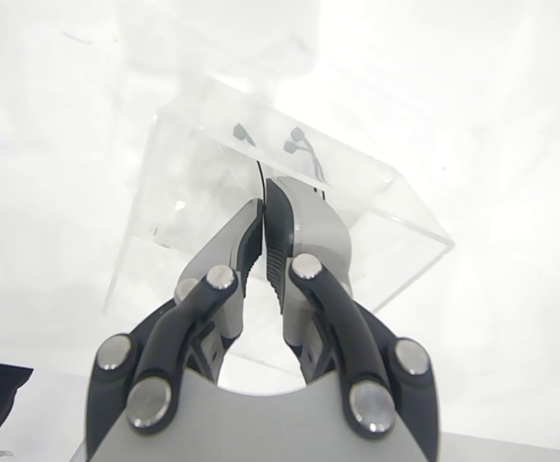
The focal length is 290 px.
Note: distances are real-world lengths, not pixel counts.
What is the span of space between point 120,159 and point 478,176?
6.10 inches

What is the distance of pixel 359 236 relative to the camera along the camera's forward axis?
0.148 metres

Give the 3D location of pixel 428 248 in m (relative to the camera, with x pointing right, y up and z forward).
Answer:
(0.074, -0.008, 0.153)

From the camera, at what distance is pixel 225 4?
3.37 inches

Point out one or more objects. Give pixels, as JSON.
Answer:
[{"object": "thin black zip tie", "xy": [263, 181]}, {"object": "clear plastic box", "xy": [185, 188]}]

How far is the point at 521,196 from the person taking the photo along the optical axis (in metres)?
0.132

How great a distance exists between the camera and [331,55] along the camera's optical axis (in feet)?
0.314

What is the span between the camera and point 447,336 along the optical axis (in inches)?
7.88

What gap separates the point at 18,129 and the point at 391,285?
0.196m

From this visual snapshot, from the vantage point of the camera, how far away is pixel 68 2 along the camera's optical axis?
84 millimetres

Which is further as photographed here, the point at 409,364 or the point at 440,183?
the point at 440,183

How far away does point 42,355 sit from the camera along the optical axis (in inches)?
8.92

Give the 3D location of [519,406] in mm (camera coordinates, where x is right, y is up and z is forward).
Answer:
(183, -132, 255)

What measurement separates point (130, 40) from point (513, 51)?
5.15 inches

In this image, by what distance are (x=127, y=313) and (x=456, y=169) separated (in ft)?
0.669

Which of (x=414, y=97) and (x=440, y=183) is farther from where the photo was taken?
(x=440, y=183)

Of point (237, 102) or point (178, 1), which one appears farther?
point (237, 102)

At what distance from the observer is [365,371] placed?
6.6cm
